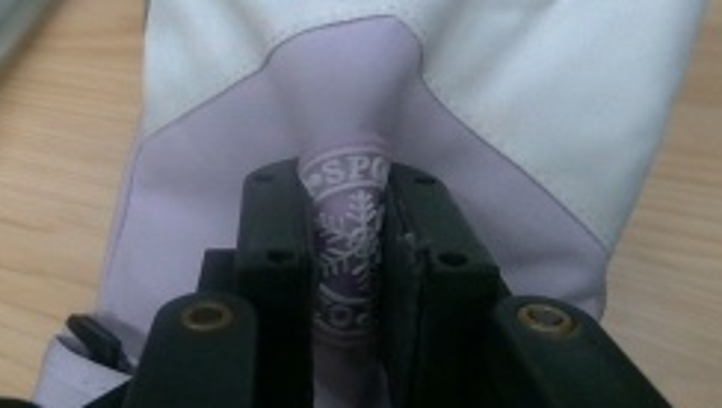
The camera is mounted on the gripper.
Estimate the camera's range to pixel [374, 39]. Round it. about 0.10 m
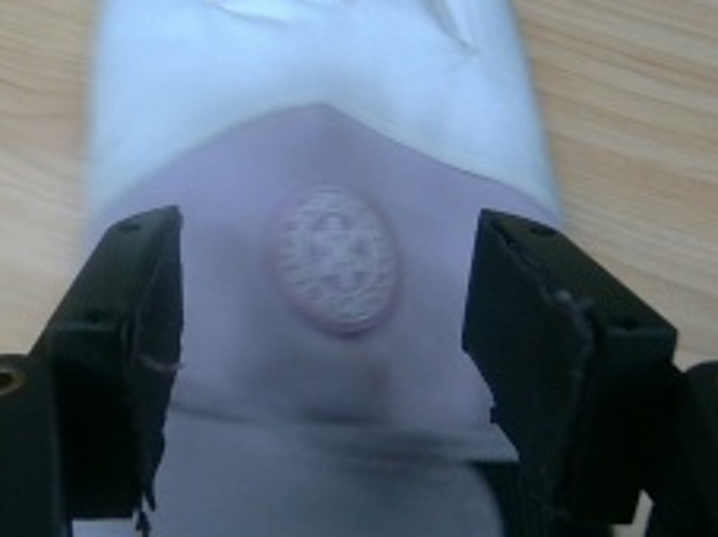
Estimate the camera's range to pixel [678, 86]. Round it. about 0.20 m
